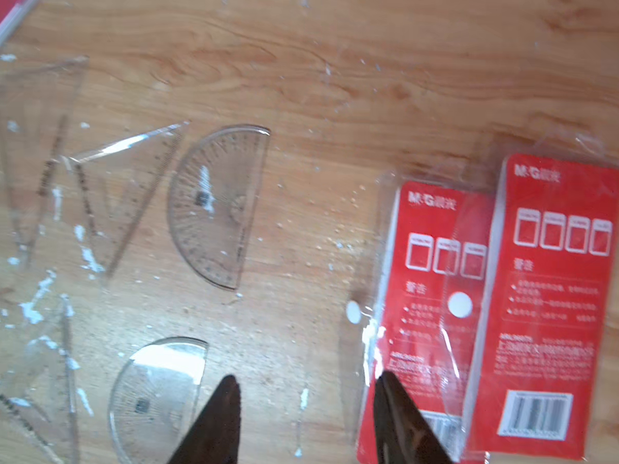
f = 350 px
Operator: Figure out the distance from the fingertips to the ruler at 219,173. (Unit: inches)
Robot: 6.1
Operator: What distance separates the red card at 432,283 from the camera, in inches?
Robot: 8.0
Operator: What's the horizontal offset of the red card at 432,283 from the tool tip in this view, in inches?
Robot: right by 2.8
